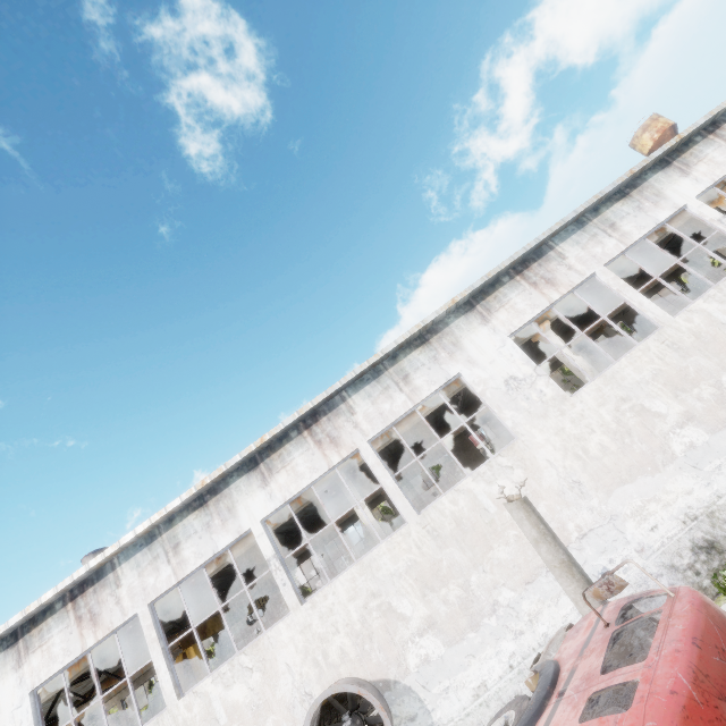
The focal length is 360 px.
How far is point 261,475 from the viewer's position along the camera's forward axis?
1173 centimetres

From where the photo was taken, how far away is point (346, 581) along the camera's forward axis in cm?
1016

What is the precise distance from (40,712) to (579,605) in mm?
15117

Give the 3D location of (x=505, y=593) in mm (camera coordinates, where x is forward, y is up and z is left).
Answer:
(9375, -5962, -3677)

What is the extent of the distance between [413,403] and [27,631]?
14.0 m

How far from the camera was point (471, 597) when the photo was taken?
31.1 feet

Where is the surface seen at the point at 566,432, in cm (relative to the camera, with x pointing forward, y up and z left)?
(1050, -202, -589)

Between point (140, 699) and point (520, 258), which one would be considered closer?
point (520, 258)

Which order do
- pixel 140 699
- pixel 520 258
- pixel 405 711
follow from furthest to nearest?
pixel 140 699 → pixel 520 258 → pixel 405 711

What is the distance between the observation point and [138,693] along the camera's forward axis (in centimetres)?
3344

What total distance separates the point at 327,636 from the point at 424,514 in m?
4.13

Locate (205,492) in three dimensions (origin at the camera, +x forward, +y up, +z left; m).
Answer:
(11.87, -4.25, 5.14)

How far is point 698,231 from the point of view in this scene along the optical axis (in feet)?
102

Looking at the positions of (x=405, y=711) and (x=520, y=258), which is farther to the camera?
(x=520, y=258)

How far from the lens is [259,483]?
11648mm

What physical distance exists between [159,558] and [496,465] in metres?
10.7

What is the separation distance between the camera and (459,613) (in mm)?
9406

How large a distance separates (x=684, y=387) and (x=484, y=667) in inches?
366

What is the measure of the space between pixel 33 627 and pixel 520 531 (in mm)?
15066

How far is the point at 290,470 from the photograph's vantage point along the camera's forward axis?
1161 centimetres

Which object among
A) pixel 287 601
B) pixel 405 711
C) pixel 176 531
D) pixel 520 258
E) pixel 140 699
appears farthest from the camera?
pixel 140 699

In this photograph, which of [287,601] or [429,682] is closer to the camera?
[429,682]

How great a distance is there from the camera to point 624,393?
10594mm
